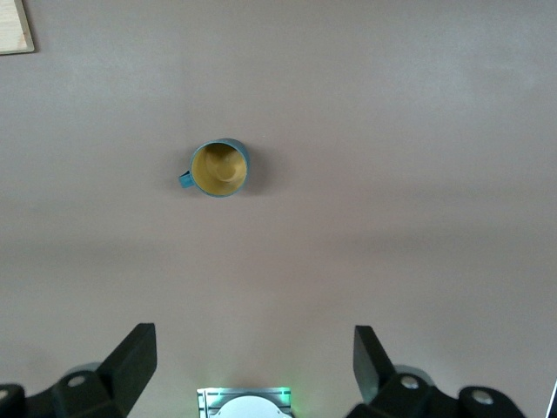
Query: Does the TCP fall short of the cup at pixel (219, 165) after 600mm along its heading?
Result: Nope.
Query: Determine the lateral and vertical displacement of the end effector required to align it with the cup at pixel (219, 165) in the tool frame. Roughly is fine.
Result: Left: 0.09m / up: 0.09m.
